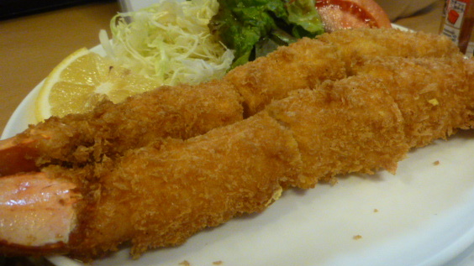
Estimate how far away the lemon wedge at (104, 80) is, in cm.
19.5
